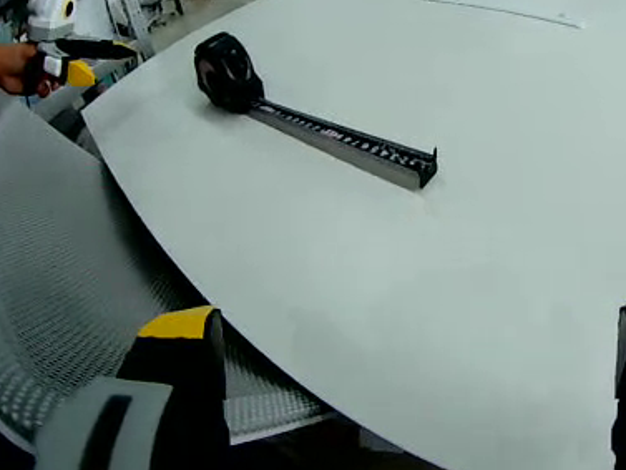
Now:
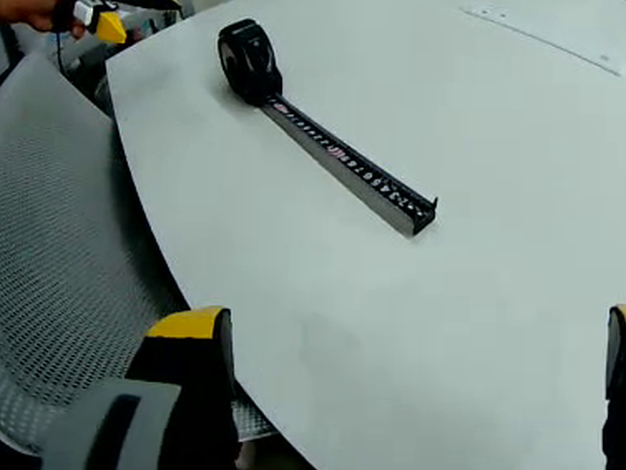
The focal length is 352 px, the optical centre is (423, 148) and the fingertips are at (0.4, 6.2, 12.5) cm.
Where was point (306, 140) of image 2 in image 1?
[296, 130]
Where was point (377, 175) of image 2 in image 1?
[374, 143]
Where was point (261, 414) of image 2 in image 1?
[309, 395]
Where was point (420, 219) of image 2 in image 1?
[424, 171]
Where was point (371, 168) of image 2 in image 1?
[366, 139]
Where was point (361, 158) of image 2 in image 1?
[354, 133]
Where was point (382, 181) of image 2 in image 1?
[380, 147]
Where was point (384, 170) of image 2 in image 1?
[379, 137]
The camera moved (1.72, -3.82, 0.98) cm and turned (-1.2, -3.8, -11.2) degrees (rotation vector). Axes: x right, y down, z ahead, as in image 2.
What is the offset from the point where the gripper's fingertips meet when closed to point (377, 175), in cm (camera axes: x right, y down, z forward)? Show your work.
Match in image 1: (374, 143)
Lens distortion: small
Corrected for the turn = (374, 143) rotated by (1.2, 3.8, 11.2) degrees = (400, 129)
Shift in y = 129 - 175 = -46 px
Pixels from centre = 129 - 148 = -19 px
Depth = (focal length * move down - pixels from centre * move ahead) / shift = (352 * (-3.82) - (-19) * 0.98) / (-46) = (-1344.64 - (-18.62)) / (-46) = -1326.02 / (-46) = 28.8 cm
Right of the camera = (x - centre x) * depth / focal length = (377 - 423) * 28.8 / 352 = -3.8 cm
Down from the camera = (y - centre y) * depth / focal length = (175 - 148) * 28.8 / 352 = 2.2 cm
Offset = (right, down, depth) - fingertips = (-3.8, 2.2, 28.8) - (0.4, 6.2, 12.5) = (-4.2, -4.0, 16.3) cm
Between the fingers? no
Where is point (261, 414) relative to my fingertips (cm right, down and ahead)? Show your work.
Match in image 1: (309, 395)
Lens distortion: too large to triangulate
Estimated depth ~ 14.9 cm
Right of the camera ~ -9.7 cm
Down from the camera ~ 16.0 cm
Offset = (right, down, depth) - fingertips = (-9.7, 16.0, 14.9) - (0.4, 6.2, 12.5) = (-10.1, 9.8, 2.4) cm
Between the fingers? no
